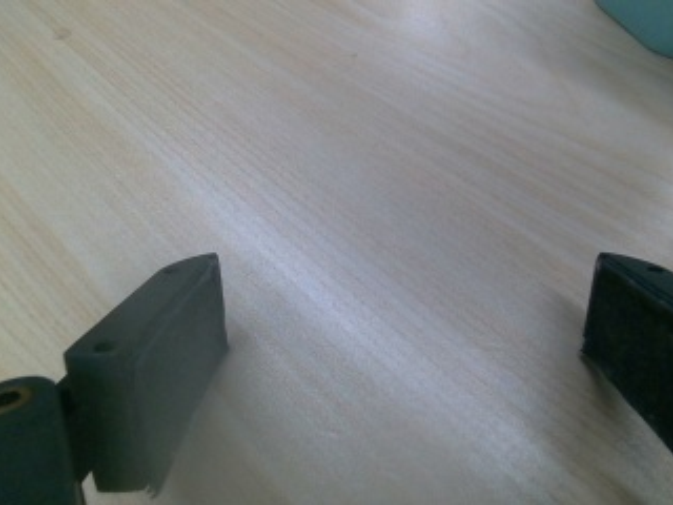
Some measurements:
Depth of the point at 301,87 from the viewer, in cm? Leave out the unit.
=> 14.4
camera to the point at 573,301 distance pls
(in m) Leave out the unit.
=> 0.104
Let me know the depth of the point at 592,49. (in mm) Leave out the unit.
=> 145
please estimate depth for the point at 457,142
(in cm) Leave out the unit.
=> 13.0
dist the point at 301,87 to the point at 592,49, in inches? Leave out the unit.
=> 3.8
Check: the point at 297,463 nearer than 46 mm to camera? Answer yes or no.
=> no
